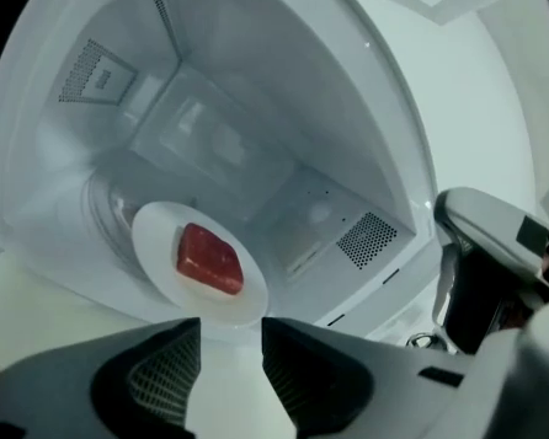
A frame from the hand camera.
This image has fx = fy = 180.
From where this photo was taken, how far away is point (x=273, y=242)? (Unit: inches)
11.6in
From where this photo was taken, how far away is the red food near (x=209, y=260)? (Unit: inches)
5.6in
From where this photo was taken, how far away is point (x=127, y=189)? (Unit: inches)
6.2in
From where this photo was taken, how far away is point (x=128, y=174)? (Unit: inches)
7.2in
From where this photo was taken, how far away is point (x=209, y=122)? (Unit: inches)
10.8in
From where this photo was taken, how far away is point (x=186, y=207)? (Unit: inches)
7.7in
